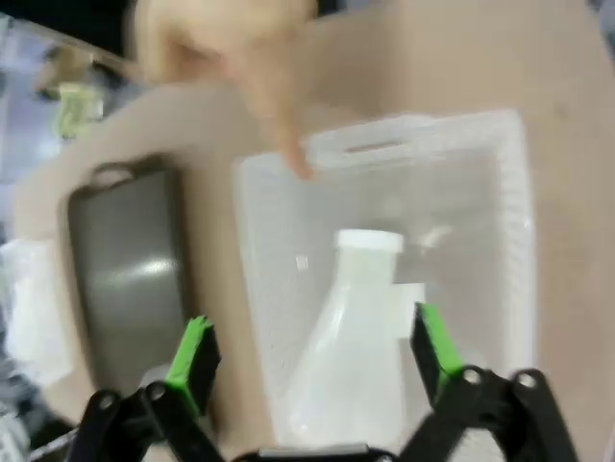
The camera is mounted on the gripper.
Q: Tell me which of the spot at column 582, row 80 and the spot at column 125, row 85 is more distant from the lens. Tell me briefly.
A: Probably the spot at column 125, row 85.
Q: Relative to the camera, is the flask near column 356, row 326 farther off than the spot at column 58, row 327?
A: No.
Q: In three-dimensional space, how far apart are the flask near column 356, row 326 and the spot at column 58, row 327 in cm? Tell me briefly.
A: Around 60.0 centimeters, point to point.
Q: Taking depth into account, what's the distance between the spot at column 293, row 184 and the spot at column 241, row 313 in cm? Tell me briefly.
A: Around 15.4 centimeters.
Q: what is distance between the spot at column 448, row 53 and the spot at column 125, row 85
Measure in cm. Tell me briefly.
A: Somewhere around 187.0 centimeters.
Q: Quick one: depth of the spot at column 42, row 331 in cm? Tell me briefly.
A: Somewhere near 51.7 centimeters.
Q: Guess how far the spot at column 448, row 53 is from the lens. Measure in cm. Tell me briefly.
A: 26.6 centimeters from the camera.
